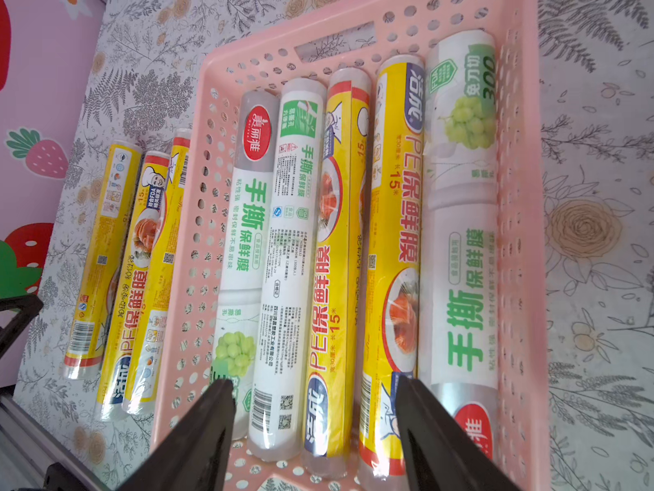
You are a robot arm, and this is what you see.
Can you tell how far the pale-pink basket at [234, 65] is from the camera? I need it in centimeters. Round it. Write numbers in words.
=> twenty-six centimetres
Which side of the fingers is the pale-pink basket at [234, 65] on, and how far over? I need it in centimeters. Round it. Write numbers in words.
=> seven centimetres to the left
in the cam frame, jaws up or down toward the pale-pink basket at [234, 65]
=> up
